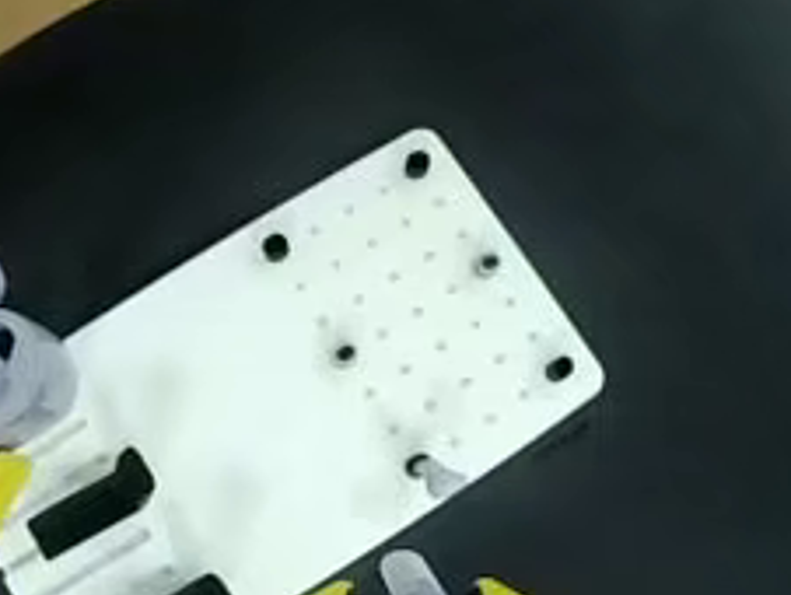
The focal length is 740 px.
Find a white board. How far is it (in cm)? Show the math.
Position in the image: (376, 330)
Edges: (176, 273), (354, 558)
Size in pixels = sqrt((354 - 176)**2 + (558 - 273)**2) = 336 px
Actual size ~ 15.7 cm
Distance = focal length * actual size / size in pixels = 740 * 15.7 / 336 = 34.6 cm
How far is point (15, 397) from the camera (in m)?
0.13
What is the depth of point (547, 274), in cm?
36.6
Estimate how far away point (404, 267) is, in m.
0.35
